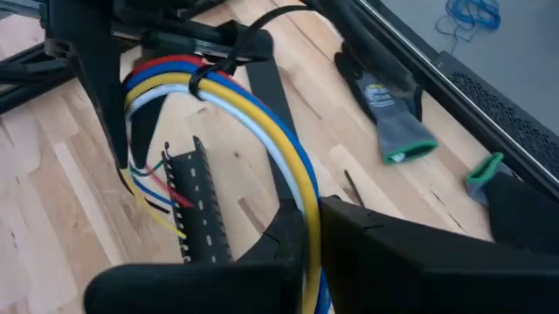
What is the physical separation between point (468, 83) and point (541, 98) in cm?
108.5

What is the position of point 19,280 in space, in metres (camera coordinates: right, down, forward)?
(-0.329, 0.154, 0.356)

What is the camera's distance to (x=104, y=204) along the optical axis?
0.391 m

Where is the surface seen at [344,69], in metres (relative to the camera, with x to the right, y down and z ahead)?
(0.106, -0.148, 0.467)

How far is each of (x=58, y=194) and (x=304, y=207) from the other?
44.0 cm

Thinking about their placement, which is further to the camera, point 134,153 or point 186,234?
point 186,234

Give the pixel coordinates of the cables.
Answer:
[228,99]

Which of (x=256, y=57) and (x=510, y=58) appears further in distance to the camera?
(x=510, y=58)

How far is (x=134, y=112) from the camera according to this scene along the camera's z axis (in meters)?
0.163

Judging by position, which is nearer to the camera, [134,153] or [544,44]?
[134,153]

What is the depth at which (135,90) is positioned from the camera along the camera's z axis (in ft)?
0.494

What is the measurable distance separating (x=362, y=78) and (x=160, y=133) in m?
0.329

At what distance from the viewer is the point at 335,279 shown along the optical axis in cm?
7.2

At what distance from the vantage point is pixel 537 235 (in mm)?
374

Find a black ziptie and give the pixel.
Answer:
(195,83)

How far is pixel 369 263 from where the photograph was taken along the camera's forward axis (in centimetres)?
6.2

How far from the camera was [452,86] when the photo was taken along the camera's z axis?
0.446 metres

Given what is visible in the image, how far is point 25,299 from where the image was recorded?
349 millimetres

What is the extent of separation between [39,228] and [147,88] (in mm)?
369
